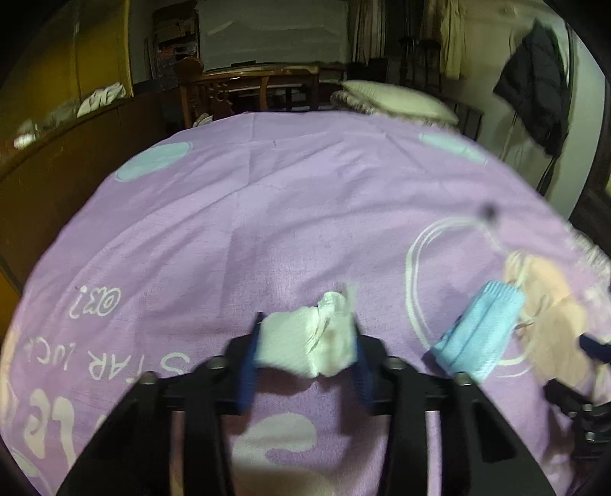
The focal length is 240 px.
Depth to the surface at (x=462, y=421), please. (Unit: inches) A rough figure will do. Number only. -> 2
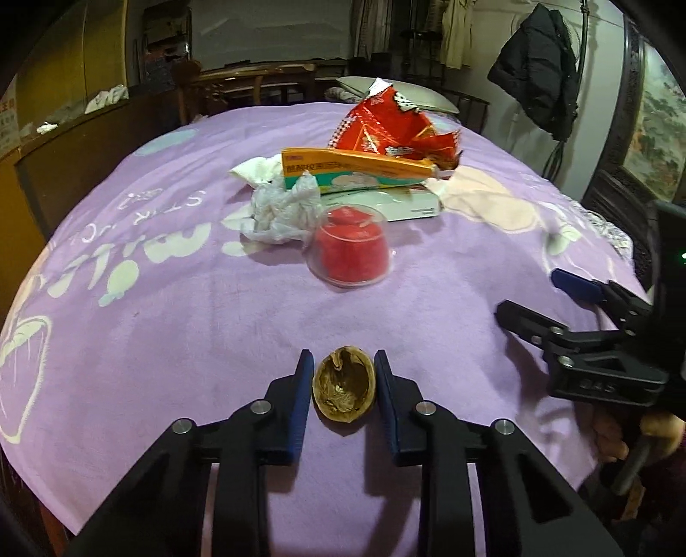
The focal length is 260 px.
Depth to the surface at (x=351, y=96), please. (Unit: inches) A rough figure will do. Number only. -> 43
